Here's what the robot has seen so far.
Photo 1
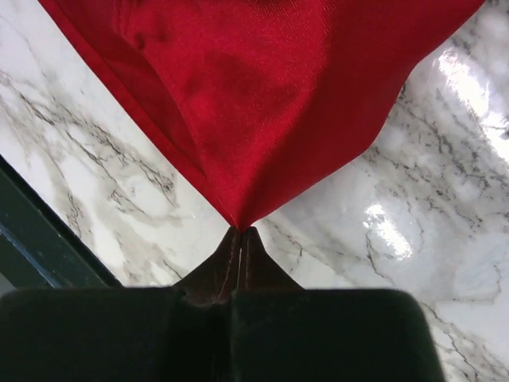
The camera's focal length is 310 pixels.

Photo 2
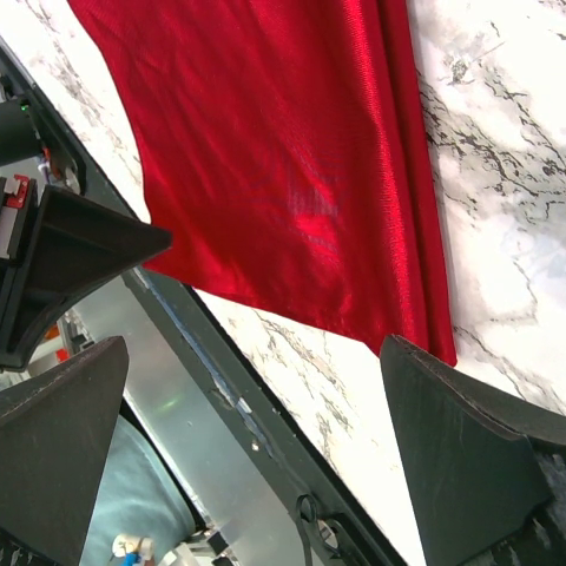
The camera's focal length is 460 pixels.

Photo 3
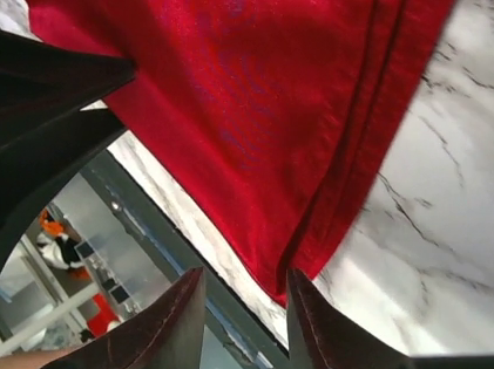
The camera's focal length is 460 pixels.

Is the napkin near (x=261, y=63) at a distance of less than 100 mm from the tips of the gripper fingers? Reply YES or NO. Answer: YES
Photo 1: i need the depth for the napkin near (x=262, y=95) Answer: about 124 mm
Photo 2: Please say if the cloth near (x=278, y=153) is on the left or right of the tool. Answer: right
